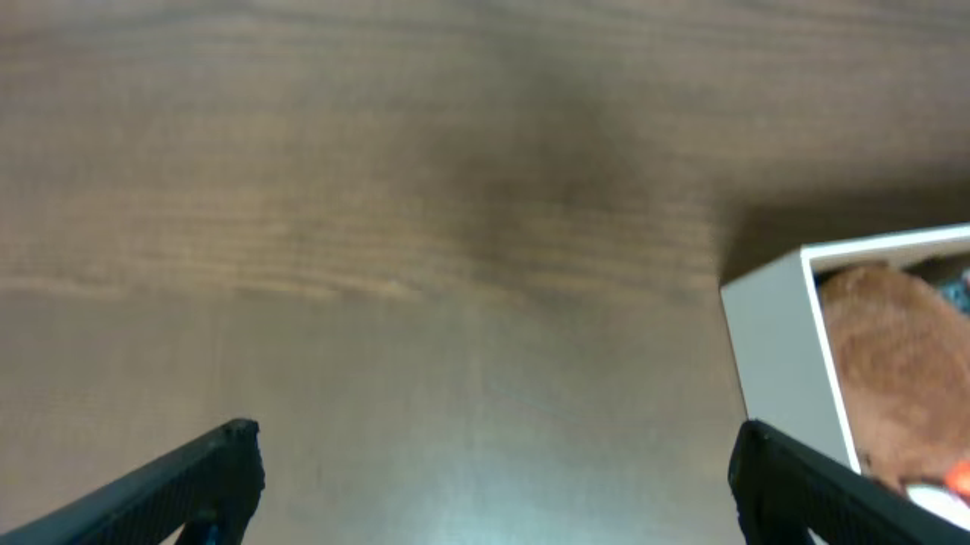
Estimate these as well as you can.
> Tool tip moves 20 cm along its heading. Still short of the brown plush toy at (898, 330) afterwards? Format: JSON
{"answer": false}
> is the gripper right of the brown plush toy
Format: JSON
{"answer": false}
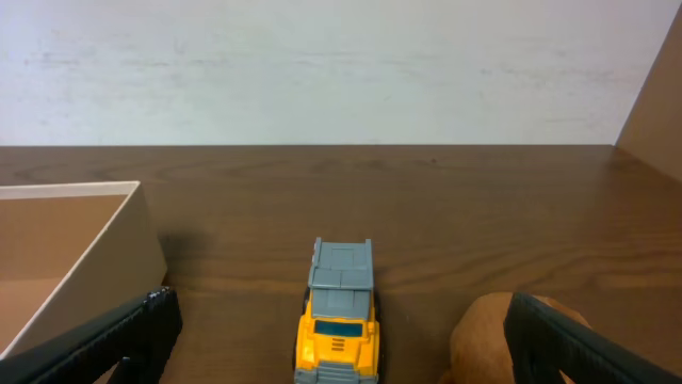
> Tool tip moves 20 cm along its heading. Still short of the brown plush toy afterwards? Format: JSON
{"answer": false}
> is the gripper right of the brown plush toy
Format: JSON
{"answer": false}
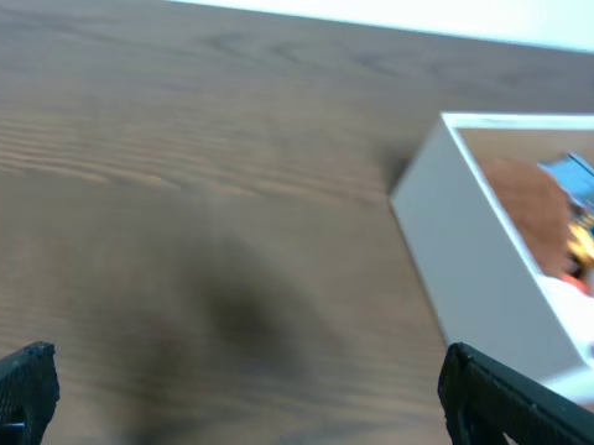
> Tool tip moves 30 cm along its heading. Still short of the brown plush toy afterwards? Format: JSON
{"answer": false}
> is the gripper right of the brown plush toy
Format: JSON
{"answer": false}
